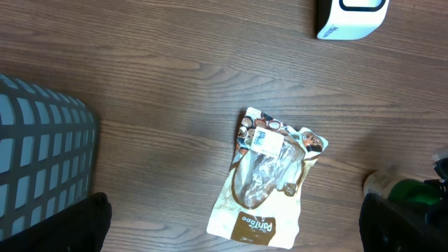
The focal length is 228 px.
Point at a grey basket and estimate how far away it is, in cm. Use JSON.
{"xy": [42, 168], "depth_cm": 22.0}
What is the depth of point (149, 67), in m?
0.380
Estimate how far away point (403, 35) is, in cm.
41.3
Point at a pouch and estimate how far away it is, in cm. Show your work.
Position in the image: (269, 171)
Edge pixels: (229, 169), (300, 194)
Apparent span = sqrt((300 - 229)^2 + (194 - 169)^2) = 75 px
Real span: about 13.2 cm
Depth = focal length * real span / apparent span = 228 * 13.2 / 75 = 40.1 cm
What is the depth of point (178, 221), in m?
0.395
